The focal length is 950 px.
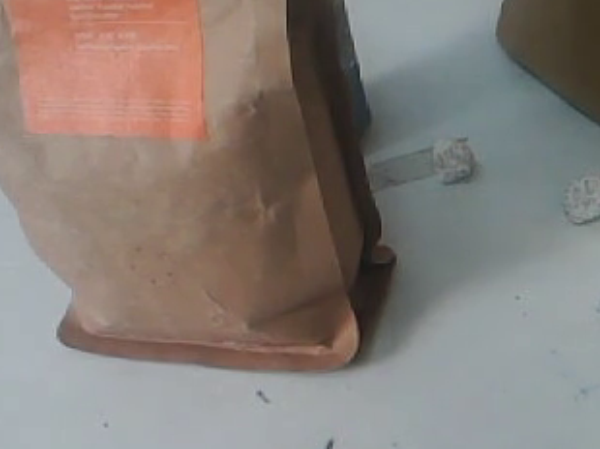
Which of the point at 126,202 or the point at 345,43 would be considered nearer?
the point at 126,202

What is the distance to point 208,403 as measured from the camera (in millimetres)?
327

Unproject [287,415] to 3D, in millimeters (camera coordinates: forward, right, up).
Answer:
(314, -4, -64)

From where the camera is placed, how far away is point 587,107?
391 millimetres

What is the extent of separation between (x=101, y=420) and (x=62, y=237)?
67 mm

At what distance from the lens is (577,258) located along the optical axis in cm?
34.6

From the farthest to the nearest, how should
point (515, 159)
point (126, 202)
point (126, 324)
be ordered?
point (515, 159)
point (126, 324)
point (126, 202)

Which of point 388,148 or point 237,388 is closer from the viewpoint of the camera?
point 237,388

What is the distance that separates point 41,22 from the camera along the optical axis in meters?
0.276

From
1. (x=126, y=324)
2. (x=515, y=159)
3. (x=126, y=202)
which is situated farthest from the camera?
(x=515, y=159)

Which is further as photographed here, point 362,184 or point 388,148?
point 388,148

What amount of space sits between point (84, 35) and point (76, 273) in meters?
0.086

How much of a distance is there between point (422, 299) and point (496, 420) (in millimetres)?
64

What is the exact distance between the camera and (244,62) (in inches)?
10.39

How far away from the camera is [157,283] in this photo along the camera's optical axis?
1.032 ft

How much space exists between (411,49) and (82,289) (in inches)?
9.59

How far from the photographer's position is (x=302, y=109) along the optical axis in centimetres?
27.3

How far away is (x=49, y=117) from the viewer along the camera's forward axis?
0.287 meters

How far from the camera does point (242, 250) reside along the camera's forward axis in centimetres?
29.7

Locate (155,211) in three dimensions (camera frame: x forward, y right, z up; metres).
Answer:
(0.293, -0.044, 0.004)

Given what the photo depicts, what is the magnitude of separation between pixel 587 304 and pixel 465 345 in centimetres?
4.5

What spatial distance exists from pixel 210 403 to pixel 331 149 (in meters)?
0.099

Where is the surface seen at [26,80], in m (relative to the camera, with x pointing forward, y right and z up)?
(0.284, -0.080, 0.042)
